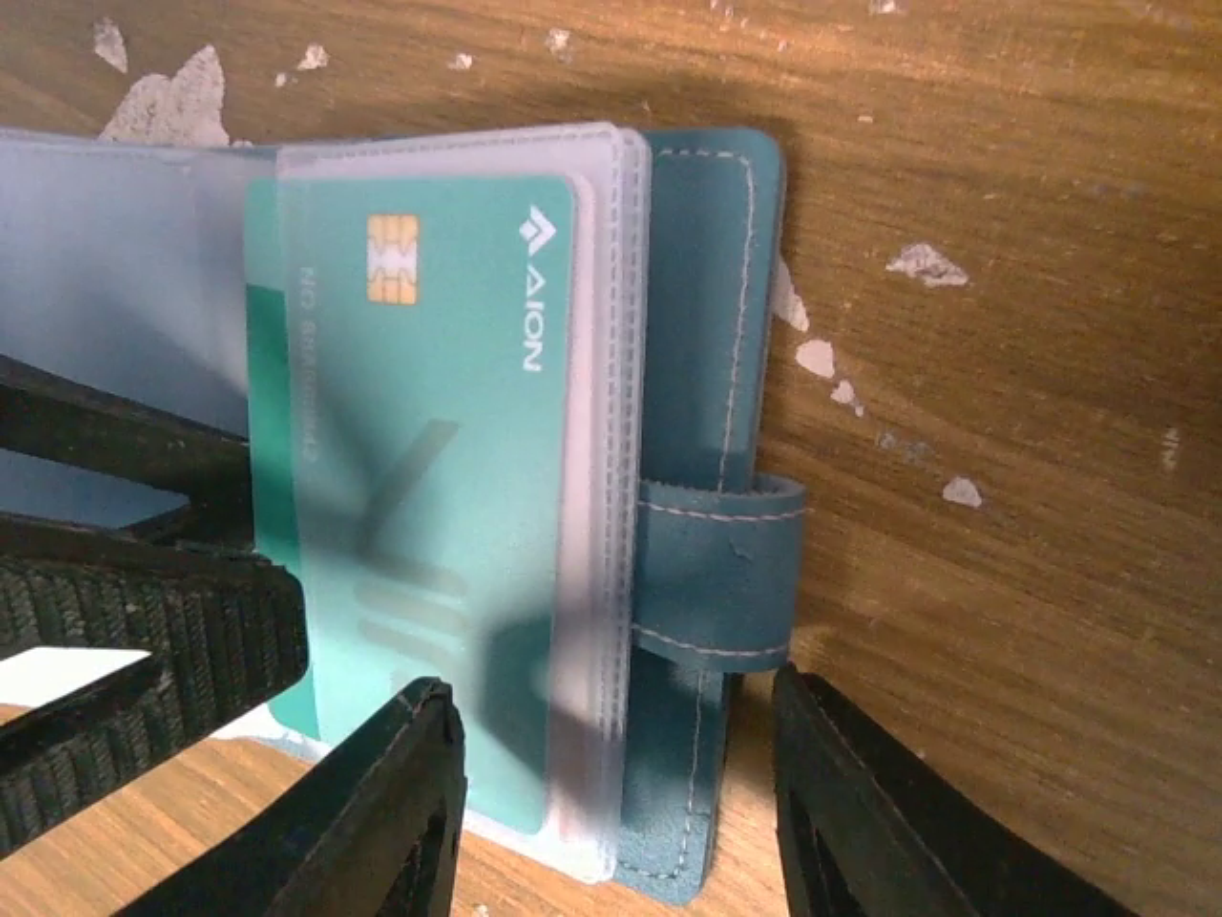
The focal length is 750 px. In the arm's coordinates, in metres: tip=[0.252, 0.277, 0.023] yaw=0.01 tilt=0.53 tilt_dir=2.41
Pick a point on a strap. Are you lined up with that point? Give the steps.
Strap: at (718, 554)
Spot straight below the gripper: (617, 718)
Gap right in the picture ~ 0.013 m
Gap up in the picture ~ 0.023 m
Picture right, in the arm's axes = (cos(yaw), sin(yaw)) = (cos(0.01), sin(0.01)) = (1.000, 0.010)
Picture up, in the arm's axes = (-sin(yaw), cos(yaw)) = (-0.010, 1.000)
Move = gap right * picture right + gap up * picture up = 0.013 * (1.000, 0.010) + 0.023 * (-0.010, 1.000) = (0.013, 0.023) m
New position = tip + move = (0.252, 0.277) + (0.013, 0.023) = (0.265, 0.300) m
Distance to move = sqrt(0.013**2 + 0.023**2) = 0.026 m
Lined up (within 0.02 m)? 0.026 >= 0.02, so no
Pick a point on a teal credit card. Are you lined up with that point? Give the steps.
Teal credit card: at (409, 297)
Spot straight below the gripper: (617, 718)
Gap right in the picture ~ -0.025 m
Gap up in the picture ~ 0.053 m
Picture right, in the arm's axes = (cos(yaw), sin(yaw)) = (cos(0.01), sin(0.01)) = (1.000, 0.010)
Picture up, in the arm's axes = (-sin(yaw), cos(yaw)) = (-0.010, 1.000)
Move = gap right * picture right + gap up * picture up = -0.025 * (1.000, 0.010) + 0.053 * (-0.010, 1.000) = (-0.026, 0.053) m
New position = tip + move = (0.252, 0.277) + (-0.026, 0.053) = (0.226, 0.330) m
Distance to move = sqrt((-0.026)**2 + 0.053**2) = 0.059 m
Lined up (within 0.02 m)? 0.059 >= 0.02, so no
